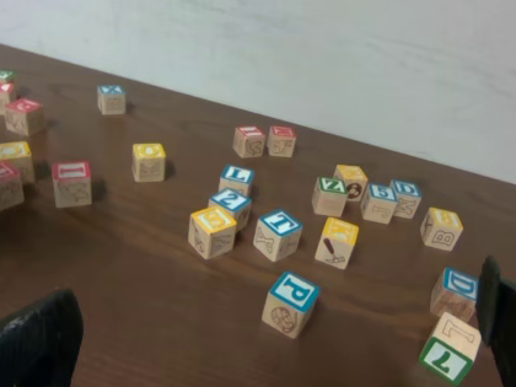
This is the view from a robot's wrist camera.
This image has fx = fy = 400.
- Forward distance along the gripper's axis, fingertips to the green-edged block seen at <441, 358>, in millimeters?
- about 134 millimeters
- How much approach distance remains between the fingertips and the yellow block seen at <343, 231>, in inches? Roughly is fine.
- about 9 inches
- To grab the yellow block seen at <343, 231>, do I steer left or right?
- right
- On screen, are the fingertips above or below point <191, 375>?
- above
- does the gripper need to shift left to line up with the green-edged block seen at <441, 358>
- no
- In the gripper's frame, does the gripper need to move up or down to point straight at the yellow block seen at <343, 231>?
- down
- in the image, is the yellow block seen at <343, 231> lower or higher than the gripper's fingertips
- higher
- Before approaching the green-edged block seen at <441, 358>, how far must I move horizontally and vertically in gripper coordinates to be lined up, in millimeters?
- right by 119 millimeters; down by 166 millimeters
